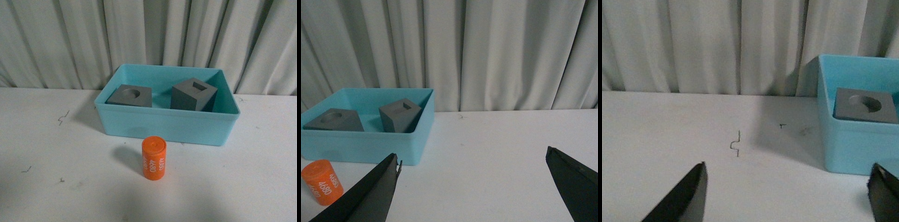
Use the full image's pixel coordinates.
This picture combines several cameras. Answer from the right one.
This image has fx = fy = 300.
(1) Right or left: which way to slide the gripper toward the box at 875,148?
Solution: right
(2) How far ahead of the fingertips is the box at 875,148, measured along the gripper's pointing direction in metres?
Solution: 0.260 m
